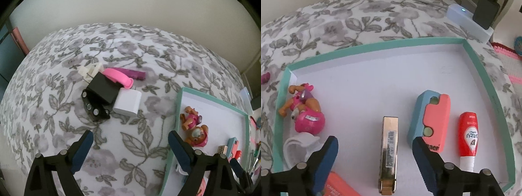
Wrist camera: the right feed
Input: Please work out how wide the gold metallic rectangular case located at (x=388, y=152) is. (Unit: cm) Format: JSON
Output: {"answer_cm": 1.6}
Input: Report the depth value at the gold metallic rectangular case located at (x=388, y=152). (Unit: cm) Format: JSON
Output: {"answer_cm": 13.0}
